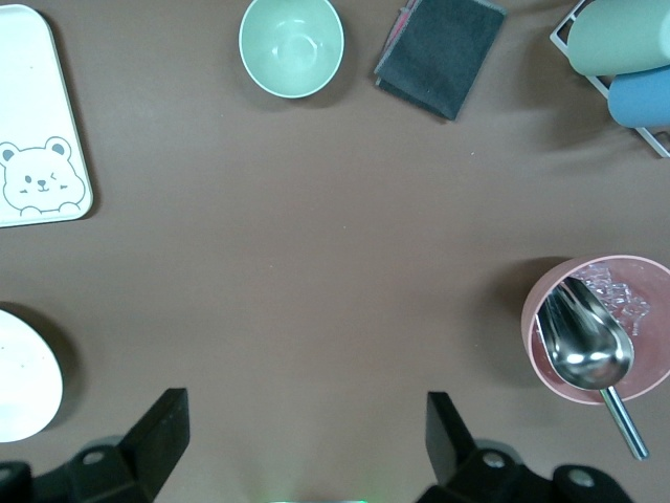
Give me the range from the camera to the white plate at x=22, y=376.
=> roughly 61.5 centimetres
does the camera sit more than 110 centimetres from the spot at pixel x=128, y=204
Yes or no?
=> no
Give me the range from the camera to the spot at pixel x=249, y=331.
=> roughly 60.0 centimetres
